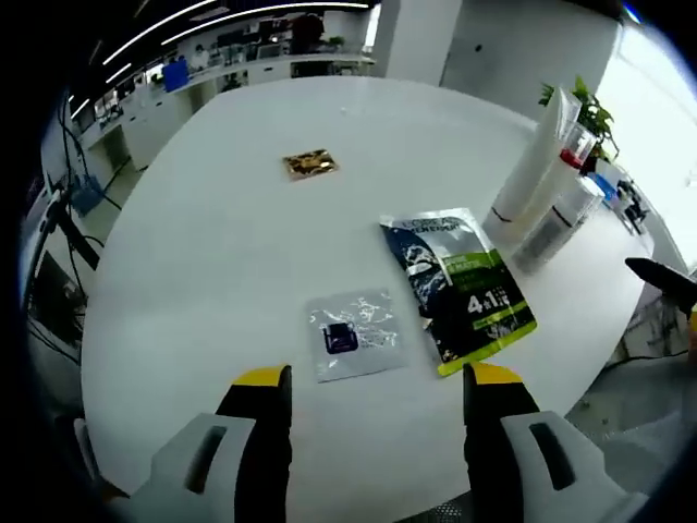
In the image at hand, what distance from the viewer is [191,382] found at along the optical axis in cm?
11.8

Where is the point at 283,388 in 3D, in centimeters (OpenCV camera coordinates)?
(-3.8, 5.2, 8.5)

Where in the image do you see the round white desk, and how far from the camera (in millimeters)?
(218, 240), 192 millimeters

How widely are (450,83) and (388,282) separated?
11.452 feet

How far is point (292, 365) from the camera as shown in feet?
0.470

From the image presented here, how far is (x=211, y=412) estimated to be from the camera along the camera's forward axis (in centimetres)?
11.1

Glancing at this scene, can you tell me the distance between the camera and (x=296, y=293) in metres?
0.174

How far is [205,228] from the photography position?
0.198 metres

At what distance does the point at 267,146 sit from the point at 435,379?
373mm

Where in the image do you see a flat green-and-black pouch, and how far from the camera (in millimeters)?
[457,286], 190 millimeters

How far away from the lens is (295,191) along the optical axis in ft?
0.790

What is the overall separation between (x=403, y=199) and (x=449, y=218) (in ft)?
0.182

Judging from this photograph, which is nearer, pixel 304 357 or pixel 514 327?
pixel 304 357

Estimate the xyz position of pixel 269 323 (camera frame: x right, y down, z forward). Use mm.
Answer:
(-75, 41, 157)

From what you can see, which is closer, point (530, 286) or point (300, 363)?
point (300, 363)

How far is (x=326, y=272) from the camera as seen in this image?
0.187 m

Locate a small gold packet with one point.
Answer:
(309, 165)

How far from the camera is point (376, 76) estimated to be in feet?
6.427

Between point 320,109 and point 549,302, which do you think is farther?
point 320,109

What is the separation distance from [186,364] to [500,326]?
26.3 centimetres

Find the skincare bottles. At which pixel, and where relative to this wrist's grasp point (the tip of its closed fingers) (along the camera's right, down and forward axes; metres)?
(549, 173), offset (0.182, -0.145, 0.040)

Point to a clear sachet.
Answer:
(350, 333)
